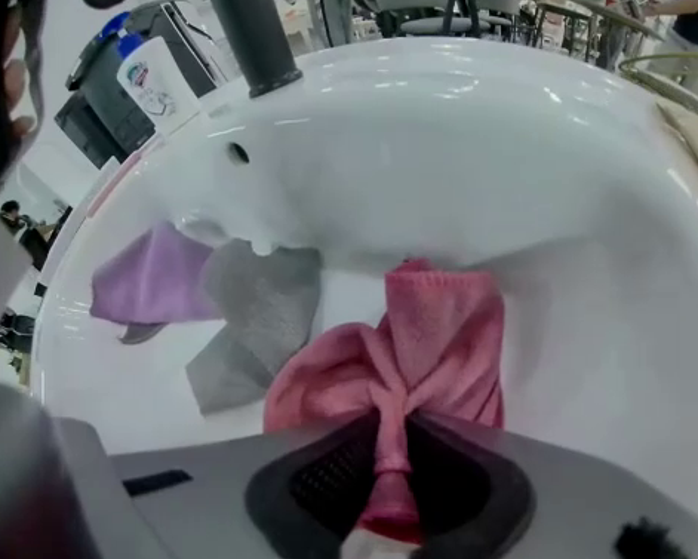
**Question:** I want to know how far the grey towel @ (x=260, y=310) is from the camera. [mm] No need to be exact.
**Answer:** 155

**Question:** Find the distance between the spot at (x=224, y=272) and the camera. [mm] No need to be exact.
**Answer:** 158

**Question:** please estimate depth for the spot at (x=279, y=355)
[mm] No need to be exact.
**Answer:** 149

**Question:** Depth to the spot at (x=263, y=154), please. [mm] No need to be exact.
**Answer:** 150

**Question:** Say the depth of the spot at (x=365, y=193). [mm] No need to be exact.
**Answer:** 133

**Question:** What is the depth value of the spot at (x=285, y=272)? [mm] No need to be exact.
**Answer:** 190

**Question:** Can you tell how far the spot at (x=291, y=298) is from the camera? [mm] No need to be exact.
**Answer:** 164

